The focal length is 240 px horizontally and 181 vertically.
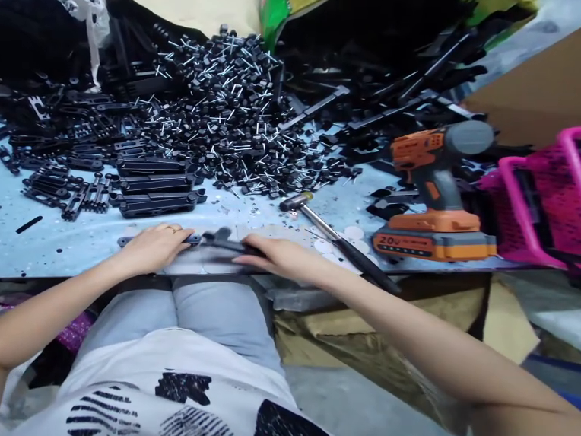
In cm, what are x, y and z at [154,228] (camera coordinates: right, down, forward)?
(-19.5, 2.4, 32.8)

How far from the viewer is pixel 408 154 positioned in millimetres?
477

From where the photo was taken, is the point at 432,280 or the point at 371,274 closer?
the point at 371,274

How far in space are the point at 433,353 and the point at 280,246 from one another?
7.65 inches

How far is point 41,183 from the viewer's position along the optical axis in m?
0.297

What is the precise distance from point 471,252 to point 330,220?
0.174 m

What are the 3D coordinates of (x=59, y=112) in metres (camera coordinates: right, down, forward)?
(-0.442, -0.295, 0.343)

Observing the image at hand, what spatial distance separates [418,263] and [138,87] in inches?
27.74

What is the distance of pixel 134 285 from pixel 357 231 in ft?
1.452

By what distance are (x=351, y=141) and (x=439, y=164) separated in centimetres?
17.6

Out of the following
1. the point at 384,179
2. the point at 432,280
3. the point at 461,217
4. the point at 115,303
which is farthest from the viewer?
the point at 432,280

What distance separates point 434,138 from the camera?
0.438 meters

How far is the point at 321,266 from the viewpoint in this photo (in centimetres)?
35.3

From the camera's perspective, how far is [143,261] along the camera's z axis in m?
0.275

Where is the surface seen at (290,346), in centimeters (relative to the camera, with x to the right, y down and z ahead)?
(-1.0, 61.2, 97.7)

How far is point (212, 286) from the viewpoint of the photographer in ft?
1.349

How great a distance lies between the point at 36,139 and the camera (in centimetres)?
30.9

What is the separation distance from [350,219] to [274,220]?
14.7 centimetres

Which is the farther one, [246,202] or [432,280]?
[432,280]

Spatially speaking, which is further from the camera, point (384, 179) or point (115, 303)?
point (384, 179)

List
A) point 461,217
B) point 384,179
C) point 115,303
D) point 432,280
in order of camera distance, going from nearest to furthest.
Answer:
1. point 115,303
2. point 461,217
3. point 384,179
4. point 432,280

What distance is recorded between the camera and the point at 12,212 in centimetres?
26.9

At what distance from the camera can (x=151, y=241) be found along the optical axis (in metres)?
0.296
